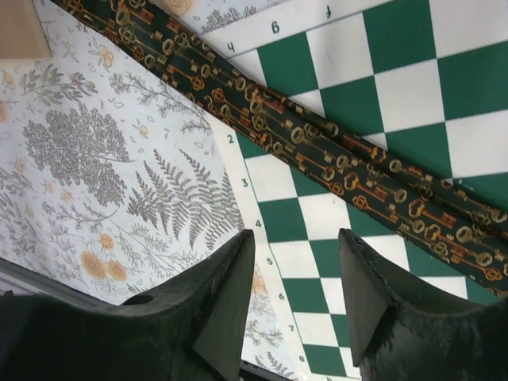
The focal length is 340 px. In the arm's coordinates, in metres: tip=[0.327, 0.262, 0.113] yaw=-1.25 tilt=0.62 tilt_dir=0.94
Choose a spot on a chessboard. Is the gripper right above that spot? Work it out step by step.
Chessboard: pixel (480, 85)
Where the gripper would land: (351, 171)
Gap right in the picture ≈ 0.069 m
Gap up in the picture ≈ 0.056 m
Picture right, in the arm's axes = (cos(yaw), sin(yaw)) = (cos(-1.25), sin(-1.25)) = (0.315, -0.949)
Picture up, in the arm's axes = (-sin(yaw), cos(yaw)) = (0.949, 0.315)
Move = gap right · picture right + gap up · picture up = 0.069 · (0.315, -0.949) + 0.056 · (0.949, 0.315) = (0.075, -0.048) m
Target = tip + move = (0.327, 0.262) + (0.075, -0.048) = (0.402, 0.214) m
Length of the move = √(0.075² + (-0.048)²) = 0.089 m
Lined up (within 0.02 m)? 0.089 ≥ 0.02, so no
